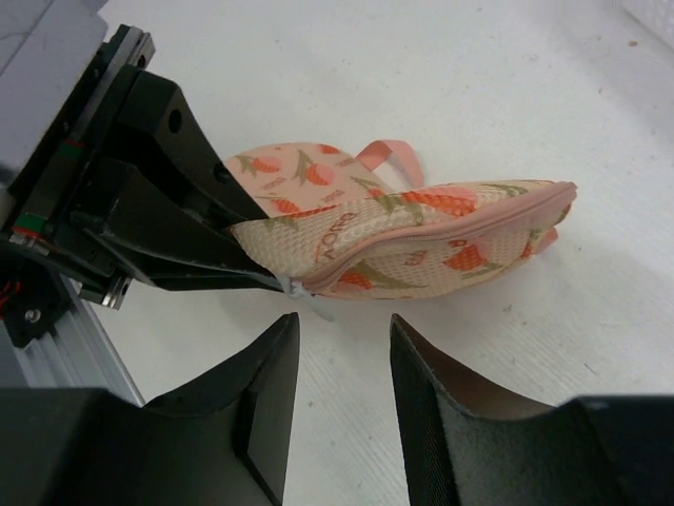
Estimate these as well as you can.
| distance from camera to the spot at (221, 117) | 0.424 m |
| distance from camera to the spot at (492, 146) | 0.328 m |
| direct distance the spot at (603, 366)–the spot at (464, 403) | 0.245 m |
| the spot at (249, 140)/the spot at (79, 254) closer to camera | the spot at (79, 254) |
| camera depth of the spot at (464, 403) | 0.071 m |
